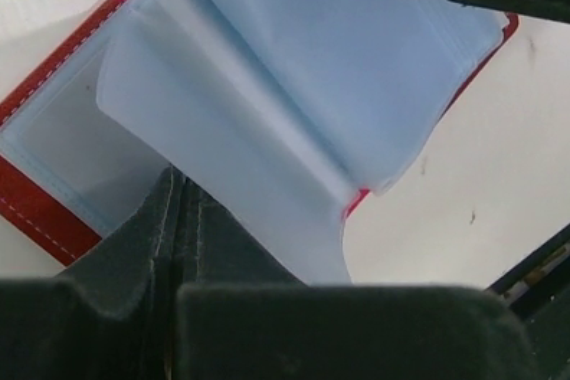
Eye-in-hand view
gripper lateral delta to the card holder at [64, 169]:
Left 3.3 cm
